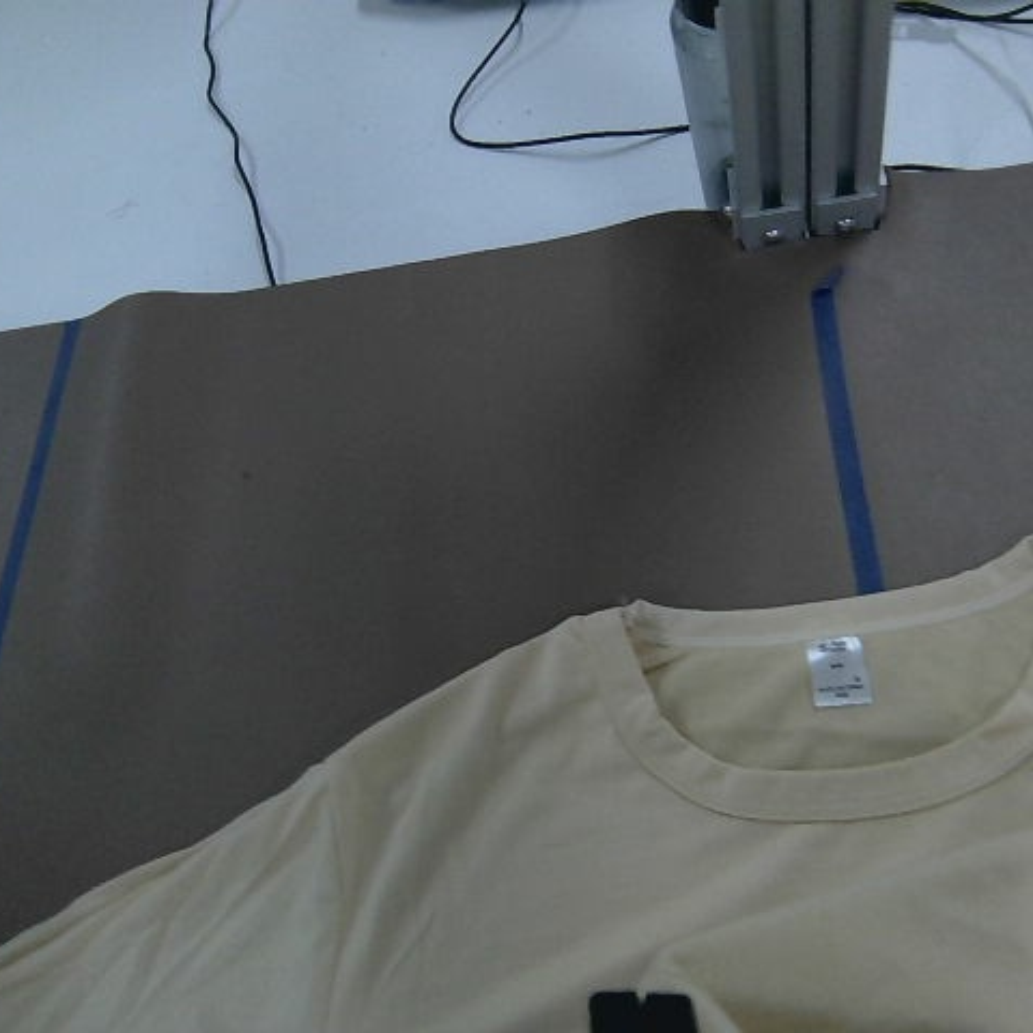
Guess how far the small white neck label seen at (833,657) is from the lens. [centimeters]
That's 38 cm.
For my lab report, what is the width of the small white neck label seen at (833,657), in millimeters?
I'd say 20 mm.
